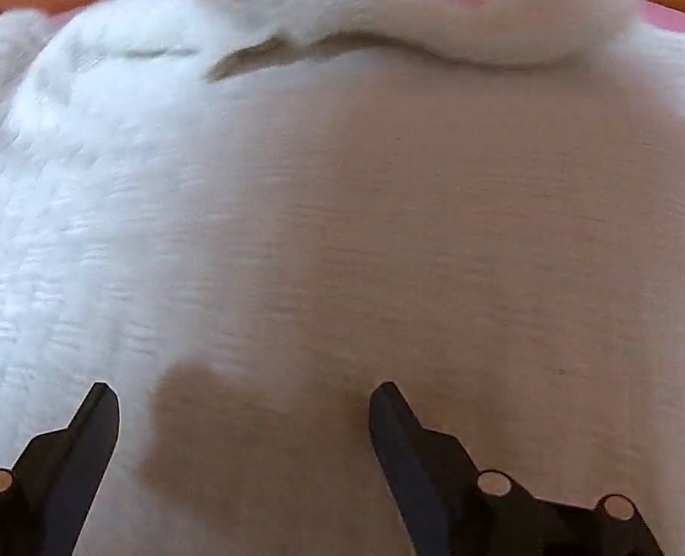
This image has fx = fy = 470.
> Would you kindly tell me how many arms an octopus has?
An octopus has eight arms.
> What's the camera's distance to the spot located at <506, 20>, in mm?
246 millimetres
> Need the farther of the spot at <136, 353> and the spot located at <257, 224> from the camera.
The spot located at <257, 224>
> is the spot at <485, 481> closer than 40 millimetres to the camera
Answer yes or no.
No
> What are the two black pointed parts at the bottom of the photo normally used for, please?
Gripping and picking things up
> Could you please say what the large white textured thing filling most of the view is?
A piece of white fabric
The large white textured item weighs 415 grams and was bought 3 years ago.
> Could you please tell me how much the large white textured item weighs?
415 grams
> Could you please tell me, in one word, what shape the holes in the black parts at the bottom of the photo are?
Round
